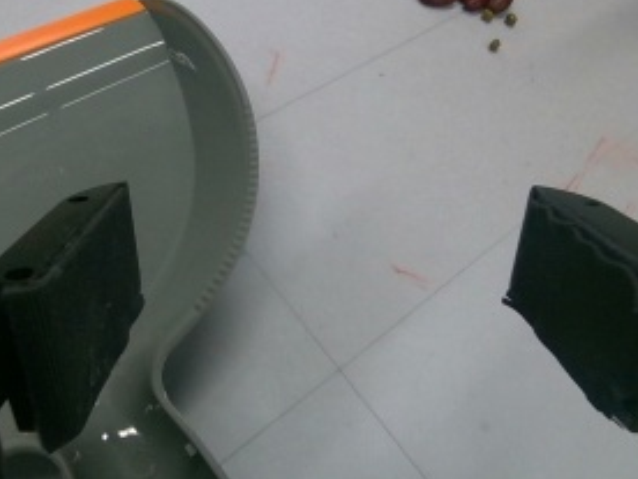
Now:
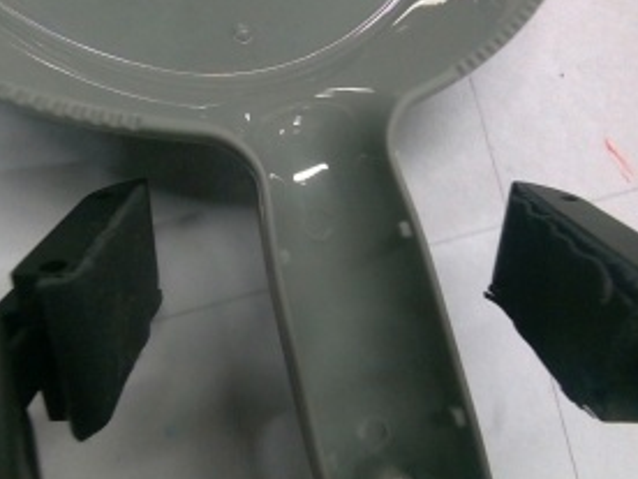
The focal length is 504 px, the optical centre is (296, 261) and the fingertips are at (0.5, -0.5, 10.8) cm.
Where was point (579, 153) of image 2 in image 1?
[375, 287]
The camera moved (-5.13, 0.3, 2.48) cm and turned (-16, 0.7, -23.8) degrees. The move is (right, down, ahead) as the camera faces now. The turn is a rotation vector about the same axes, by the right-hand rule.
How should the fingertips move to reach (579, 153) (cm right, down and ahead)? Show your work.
Same point in image 1: (375, 287)
Lens distortion: small
Corrected for the turn = (375, 287) rotated by (16, -0.7, 23.8) degrees = (382, 178)
Parallax in x = 382 − 579 = -197 px
Pixels from centre = 382 − 296 = 86 px
Depth = (focal length × move right − pixels from centre × move ahead) / parallax = (504 × (-5.13) − 86 × 2.48) / (-197) = (-2585.52 − 213.28) / (-197) = -2798.8 / (-197) = 14.2 cm
Right of the camera = (x − centre x) × depth / focal length = (579 − 296) × 14.2 / 504 = 8.0 cm
Down from the camera = (y − centre y) × depth / focal length = (153 − 261) × 14.2 / 504 = -3.0 cm
Offset = (right, down, depth) − fingertips = (8.0, -3.0, 14.2) − (0.5, -0.5, 10.8) = (7.5, -2.5, 3.4) cm
Is that point where the fingertips would close? no
